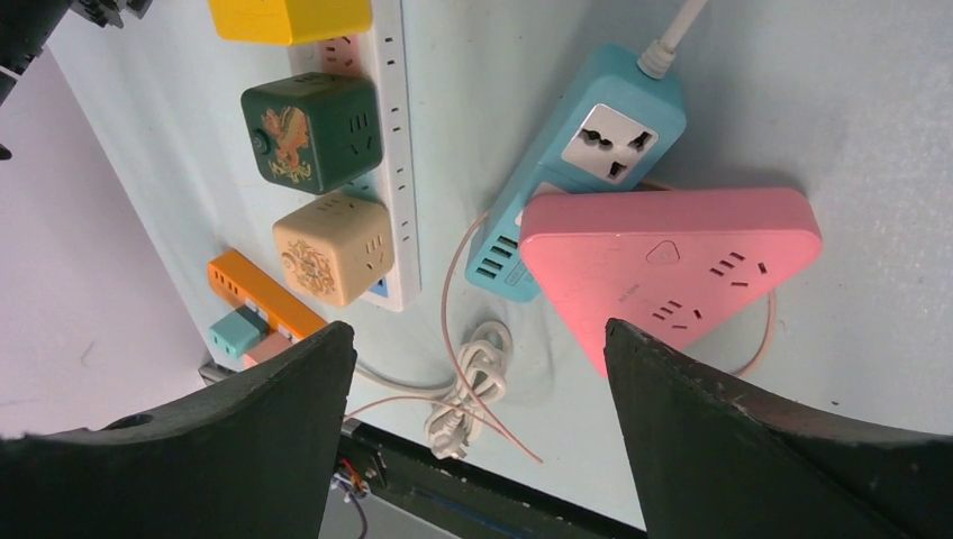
find the forward offset of the pink power strip from the fingertips along the tool axis
(in cm) Reply in plain English.

Counting only the direction the gripper points, the pink power strip is ahead of the jaw tips by 6.9 centimetres.

How far must you still advance to be level with the yellow cube at [332, 235]? (in cm) Reply in plain English.

Measured along the approach axis, the fingertips are short of the yellow cube at [332, 235] by 12.9 centimetres.

Could you work out how far sideways the hand must move to line up with the yellow cube at [332, 235]? (in cm) Reply in plain English.

The off-center distance of the yellow cube at [332, 235] from the gripper centerline is 9.3 centimetres left.

What is the remaining forward travel for the fingers to reach the plug at [614, 128]? (in cm) Reply in plain English.

The remaining forward travel before the fingers are even with the plug at [614, 128] is 10.8 centimetres.

aligned with the plug at [614, 128] within 2 centimetres?

No.

